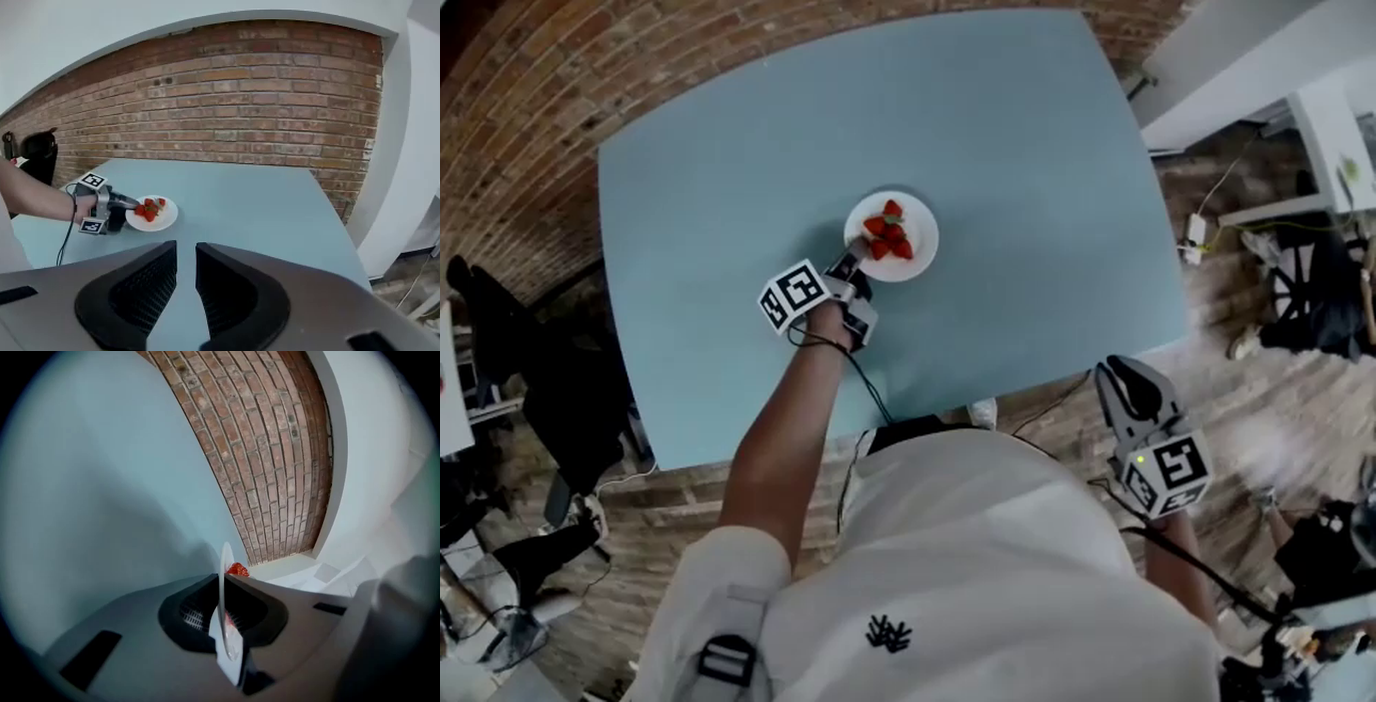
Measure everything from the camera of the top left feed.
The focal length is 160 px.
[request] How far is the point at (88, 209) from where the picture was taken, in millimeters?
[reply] It's about 309 millimeters away.
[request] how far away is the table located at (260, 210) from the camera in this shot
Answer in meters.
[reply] That's 0.527 meters.
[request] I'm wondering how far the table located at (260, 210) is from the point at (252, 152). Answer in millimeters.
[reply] ~368 millimeters
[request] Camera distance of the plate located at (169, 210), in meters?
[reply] It's roughly 0.481 meters from the lens.
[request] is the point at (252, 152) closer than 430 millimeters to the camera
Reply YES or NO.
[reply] NO
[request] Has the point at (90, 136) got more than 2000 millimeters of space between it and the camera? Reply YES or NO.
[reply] NO
